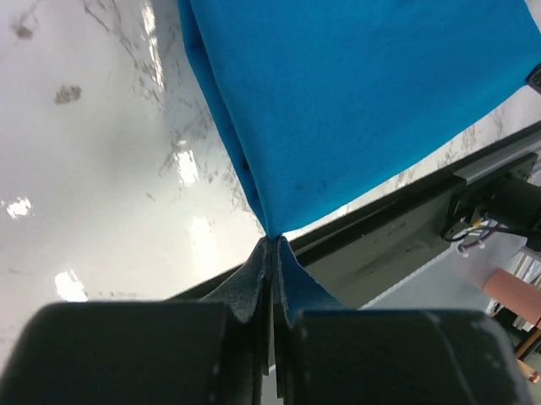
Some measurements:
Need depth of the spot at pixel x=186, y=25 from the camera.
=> Approx. 146 millimeters
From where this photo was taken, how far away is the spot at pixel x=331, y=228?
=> Approx. 292 millimeters
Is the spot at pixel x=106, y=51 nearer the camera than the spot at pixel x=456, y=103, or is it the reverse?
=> The spot at pixel x=106, y=51
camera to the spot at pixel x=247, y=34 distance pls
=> Approx. 145 millimeters
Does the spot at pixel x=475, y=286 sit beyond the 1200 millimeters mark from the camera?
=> Nope
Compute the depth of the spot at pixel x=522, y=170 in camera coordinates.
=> Approx. 467 millimeters
